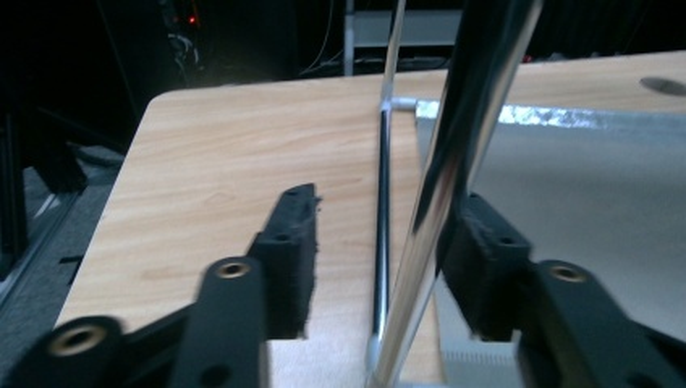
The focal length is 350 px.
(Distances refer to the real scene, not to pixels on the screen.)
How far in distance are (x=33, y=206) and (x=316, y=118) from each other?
1242 mm

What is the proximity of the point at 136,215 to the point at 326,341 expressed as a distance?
15.5 cm

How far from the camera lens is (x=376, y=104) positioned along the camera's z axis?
0.349m

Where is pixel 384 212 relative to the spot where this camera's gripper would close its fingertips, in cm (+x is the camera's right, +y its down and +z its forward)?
(1.7, 0.4, 12.1)

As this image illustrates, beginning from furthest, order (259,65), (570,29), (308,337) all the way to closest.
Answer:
(570,29) → (259,65) → (308,337)

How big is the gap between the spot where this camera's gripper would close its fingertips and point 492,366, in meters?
0.107

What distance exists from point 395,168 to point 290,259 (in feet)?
0.675

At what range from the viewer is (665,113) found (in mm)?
343

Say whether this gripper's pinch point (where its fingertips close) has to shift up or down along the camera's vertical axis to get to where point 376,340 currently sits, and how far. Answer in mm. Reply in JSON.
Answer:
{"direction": "down", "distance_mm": 63}

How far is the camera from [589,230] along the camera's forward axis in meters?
0.227

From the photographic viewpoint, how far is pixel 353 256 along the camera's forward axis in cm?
21.1

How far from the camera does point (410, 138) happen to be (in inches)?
11.98

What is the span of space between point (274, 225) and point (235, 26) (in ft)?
5.178

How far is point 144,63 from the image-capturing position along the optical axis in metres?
1.089

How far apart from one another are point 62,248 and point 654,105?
132.7cm

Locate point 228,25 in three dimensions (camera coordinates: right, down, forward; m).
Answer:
(-0.476, -0.703, 1.447)

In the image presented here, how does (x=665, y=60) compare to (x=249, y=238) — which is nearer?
(x=249, y=238)

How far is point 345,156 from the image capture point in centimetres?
28.5

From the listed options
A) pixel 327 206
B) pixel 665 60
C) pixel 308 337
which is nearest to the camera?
pixel 308 337

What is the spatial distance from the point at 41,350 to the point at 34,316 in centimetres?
110.8

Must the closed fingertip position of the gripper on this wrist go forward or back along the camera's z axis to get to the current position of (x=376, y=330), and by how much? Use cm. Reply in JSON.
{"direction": "forward", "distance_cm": 6.1}

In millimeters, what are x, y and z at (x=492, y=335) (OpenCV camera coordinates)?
(34, 32, 79)

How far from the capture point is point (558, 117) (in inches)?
13.06

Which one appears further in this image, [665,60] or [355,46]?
[355,46]

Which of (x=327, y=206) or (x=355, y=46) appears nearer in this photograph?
(x=327, y=206)

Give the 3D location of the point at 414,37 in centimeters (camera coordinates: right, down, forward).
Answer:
(31.2, -68.8, 153.6)

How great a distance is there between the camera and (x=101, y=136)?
1.113 m
